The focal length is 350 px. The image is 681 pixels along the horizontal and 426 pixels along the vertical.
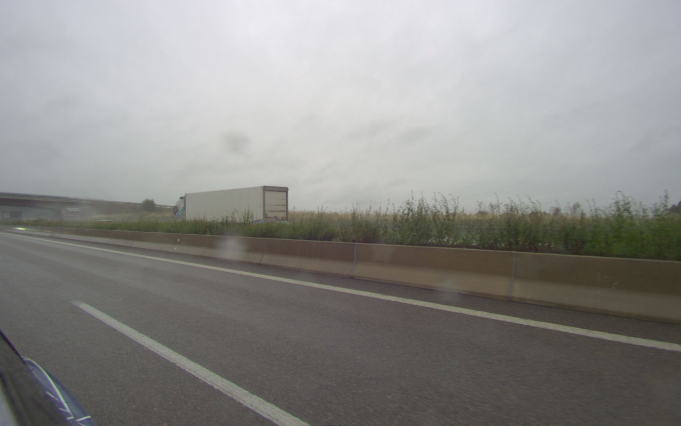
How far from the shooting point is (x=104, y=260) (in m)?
13.0

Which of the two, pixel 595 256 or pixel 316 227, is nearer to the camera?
pixel 595 256

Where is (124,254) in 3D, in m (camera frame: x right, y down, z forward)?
(-9.03, 1.78, 15.17)

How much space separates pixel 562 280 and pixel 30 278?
11.9 m

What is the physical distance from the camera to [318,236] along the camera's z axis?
1044cm

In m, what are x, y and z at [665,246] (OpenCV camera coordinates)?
(5.17, 0.52, 5.53)

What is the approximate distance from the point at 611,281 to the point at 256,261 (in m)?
8.45

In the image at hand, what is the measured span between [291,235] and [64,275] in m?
6.16

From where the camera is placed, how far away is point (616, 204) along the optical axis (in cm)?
660

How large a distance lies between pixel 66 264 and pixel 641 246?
50.1 ft

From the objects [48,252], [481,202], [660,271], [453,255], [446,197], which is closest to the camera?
[660,271]

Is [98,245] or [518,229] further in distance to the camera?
[98,245]

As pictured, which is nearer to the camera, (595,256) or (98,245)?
(595,256)

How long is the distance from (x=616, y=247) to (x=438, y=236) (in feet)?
11.5

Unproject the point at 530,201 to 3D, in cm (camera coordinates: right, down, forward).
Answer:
(399, -21, 724)

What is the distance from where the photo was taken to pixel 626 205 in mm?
6200

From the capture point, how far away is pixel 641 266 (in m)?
5.07

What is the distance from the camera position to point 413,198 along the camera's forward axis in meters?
8.42

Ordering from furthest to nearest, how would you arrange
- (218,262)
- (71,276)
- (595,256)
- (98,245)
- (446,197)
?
(98,245)
(218,262)
(71,276)
(446,197)
(595,256)

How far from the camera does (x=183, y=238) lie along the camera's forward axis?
14278mm

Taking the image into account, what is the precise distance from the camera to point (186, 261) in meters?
12.3

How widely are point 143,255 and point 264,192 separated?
1433 cm

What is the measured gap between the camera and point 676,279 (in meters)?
4.82
